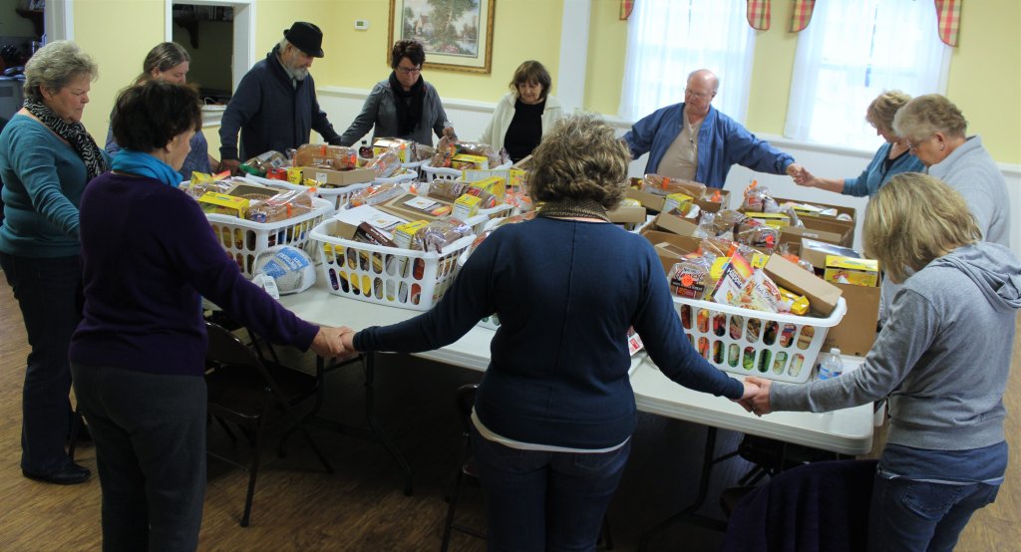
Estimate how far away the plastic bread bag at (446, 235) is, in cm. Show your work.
Edge pixels: (413, 249), (461, 221)
Real size ≈ 17.2 cm
Size in pixels = √((461 - 413)² + (249 - 221)²) = 56 px
Focal length ≈ 840 px
Depth = focal length × real size / size in pixels = 840 × 17.2 / 56 = 258.0 cm
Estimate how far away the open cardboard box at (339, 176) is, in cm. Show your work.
Edge pixels: (302, 176), (376, 176)
Real size ≈ 30.5 cm
Size in pixels = 376 - 302 = 74 px
Depth = focal length × real size / size in pixels = 840 × 30.5 / 74 = 346.2 cm
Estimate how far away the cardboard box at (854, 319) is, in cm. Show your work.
Edge pixels: (862, 286), (847, 355)
Real size ≈ 20.8 cm
Size in pixels = √((862 - 847)² + (355 - 286)²) = 71 px
Depth = focal length × real size / size in pixels = 840 × 20.8 / 71 = 246.1 cm
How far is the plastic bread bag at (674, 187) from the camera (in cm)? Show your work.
Edge pixels: (642, 181), (705, 192)
Real size ≈ 29.9 cm
Size in pixels = √((705 - 642)² + (192 - 181)²) = 64 px
Depth = focal length × real size / size in pixels = 840 × 29.9 / 64 = 392.4 cm
